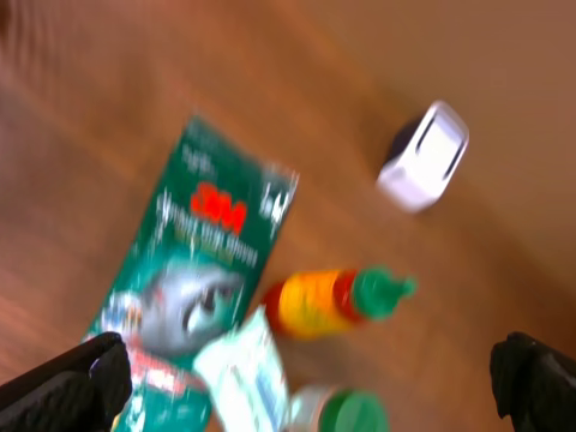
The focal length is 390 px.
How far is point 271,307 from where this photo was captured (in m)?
0.385

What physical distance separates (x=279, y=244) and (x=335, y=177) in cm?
13.5

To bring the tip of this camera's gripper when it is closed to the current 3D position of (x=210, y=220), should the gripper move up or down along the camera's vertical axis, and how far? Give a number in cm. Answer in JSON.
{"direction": "up", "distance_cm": 3.0}

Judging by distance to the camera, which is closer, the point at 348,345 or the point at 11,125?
the point at 11,125

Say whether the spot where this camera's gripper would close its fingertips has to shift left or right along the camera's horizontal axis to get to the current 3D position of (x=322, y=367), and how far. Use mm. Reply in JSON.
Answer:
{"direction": "right", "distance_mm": 32}

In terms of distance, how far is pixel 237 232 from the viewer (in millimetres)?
402

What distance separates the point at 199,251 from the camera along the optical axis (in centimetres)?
37.4

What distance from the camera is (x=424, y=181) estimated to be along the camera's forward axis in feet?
1.744

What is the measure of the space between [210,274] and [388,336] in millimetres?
251

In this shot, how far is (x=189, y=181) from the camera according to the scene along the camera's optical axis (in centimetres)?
39.0

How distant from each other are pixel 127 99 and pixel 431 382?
1.641ft

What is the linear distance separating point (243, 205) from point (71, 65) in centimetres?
21.0

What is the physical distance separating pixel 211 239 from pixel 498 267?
0.535m

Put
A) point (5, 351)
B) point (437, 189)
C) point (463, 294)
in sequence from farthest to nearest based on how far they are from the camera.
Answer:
point (463, 294)
point (437, 189)
point (5, 351)

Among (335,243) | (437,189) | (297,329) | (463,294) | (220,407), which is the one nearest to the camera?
(220,407)

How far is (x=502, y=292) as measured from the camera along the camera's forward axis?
0.652 m

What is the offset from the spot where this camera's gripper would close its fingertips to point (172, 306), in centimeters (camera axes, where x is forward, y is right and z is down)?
(24.9, -10.6, 4.5)

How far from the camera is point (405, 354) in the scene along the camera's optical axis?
0.494m

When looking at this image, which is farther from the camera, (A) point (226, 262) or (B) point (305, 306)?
(A) point (226, 262)

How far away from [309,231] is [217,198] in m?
0.125

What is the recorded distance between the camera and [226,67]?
479mm

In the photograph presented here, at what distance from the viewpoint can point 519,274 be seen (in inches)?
27.47

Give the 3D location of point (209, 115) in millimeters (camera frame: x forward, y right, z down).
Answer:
(447, -88, -113)

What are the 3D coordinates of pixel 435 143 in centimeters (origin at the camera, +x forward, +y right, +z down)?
(53.9, 20.9, -10.3)

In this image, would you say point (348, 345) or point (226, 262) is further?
point (348, 345)

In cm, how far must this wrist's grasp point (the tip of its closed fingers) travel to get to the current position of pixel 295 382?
34.1

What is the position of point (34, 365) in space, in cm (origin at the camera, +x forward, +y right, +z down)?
(30.3, -19.0, 11.2)
